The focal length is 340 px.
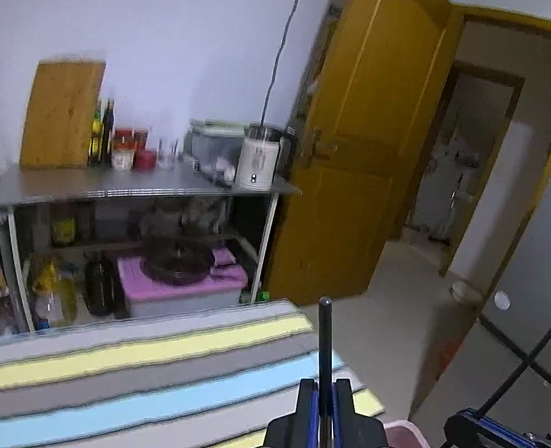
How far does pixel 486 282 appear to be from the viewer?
2.451 m

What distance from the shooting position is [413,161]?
1.827m

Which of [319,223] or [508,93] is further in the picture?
[508,93]

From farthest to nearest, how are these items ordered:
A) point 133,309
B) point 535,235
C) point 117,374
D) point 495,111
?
point 495,111 > point 133,309 > point 535,235 > point 117,374

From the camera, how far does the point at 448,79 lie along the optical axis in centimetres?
284.2

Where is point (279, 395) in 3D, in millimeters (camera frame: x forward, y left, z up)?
(432, 0, -239)

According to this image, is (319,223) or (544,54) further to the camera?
(544,54)

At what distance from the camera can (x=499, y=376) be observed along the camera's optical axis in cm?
84.8

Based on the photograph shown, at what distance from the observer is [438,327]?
1.956m

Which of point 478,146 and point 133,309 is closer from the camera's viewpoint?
point 133,309

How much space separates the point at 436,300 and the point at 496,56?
2277 mm

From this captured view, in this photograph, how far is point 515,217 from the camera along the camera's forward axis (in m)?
2.244

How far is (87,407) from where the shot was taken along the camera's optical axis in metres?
0.341

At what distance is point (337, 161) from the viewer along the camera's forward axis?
1.542 metres

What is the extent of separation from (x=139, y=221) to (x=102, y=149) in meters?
0.367

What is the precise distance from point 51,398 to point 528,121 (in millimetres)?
3098

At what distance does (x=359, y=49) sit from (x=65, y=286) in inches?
62.99

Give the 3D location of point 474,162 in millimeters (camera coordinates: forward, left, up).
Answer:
(3379, -2216, 815)

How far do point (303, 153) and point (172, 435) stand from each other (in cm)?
124.2

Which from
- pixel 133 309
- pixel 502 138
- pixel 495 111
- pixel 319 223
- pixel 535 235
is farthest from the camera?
pixel 495 111

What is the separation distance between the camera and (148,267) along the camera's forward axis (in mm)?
1294

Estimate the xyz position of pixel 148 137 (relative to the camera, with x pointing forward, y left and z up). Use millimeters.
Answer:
(1408, 567, 404)

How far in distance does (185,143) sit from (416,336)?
5.436 feet
